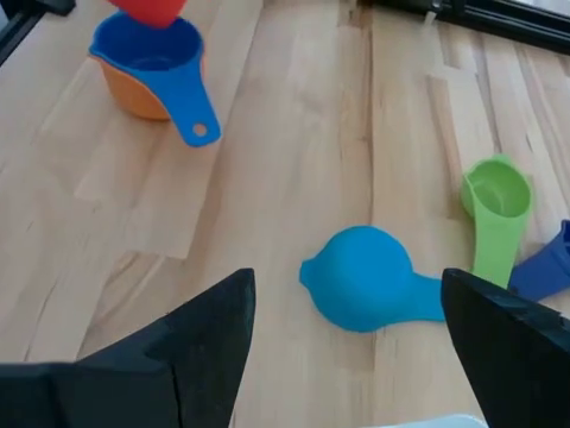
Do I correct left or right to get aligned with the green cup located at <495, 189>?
Right, no doubt.
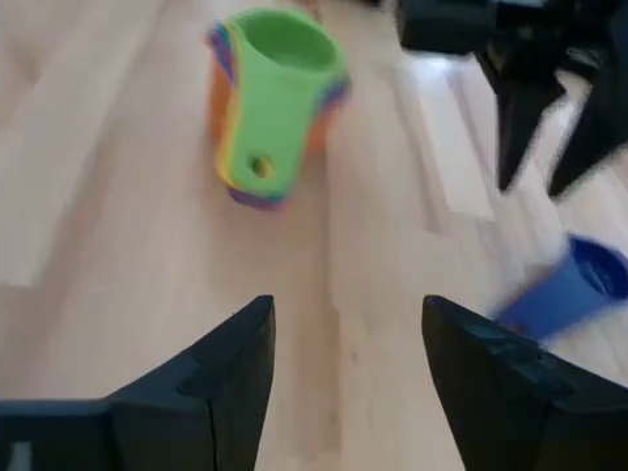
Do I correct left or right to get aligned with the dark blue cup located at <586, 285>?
Right, no doubt.
